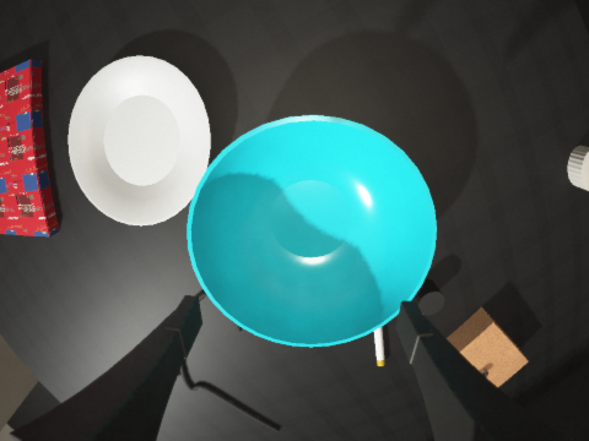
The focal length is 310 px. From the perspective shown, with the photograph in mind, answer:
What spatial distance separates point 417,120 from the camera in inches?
8.77

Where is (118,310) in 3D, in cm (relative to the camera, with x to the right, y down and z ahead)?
(-19.8, 10.1, 29.6)

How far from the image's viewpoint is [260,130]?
0.17 m

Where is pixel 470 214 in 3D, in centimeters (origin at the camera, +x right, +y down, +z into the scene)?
(15.9, -0.5, 24.7)

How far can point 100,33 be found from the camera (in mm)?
201

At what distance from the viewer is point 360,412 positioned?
337 mm

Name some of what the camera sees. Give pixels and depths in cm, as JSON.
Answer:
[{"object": "box", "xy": [488, 347], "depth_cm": 26.2}, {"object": "plate", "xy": [139, 140], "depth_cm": 23.0}, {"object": "bowl", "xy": [311, 230], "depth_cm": 25.2}, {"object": "pen", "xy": [379, 347], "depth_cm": 28.7}, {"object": "book", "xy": [14, 152], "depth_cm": 22.1}, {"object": "cap", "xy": [428, 298], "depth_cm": 24.9}]

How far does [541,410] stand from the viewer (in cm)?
33.9

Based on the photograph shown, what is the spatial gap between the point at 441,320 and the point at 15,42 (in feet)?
1.84

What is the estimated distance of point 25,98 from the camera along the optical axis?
0.666ft

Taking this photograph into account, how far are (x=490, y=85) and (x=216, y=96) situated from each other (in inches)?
9.05

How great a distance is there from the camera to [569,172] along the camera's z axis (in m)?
0.22

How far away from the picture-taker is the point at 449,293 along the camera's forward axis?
27.4 cm

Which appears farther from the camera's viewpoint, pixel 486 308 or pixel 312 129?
pixel 486 308

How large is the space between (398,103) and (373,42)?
0.173ft

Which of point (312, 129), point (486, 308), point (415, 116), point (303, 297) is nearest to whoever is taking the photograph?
point (312, 129)

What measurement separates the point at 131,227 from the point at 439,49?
1.024 feet

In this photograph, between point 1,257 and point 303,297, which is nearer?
point 303,297
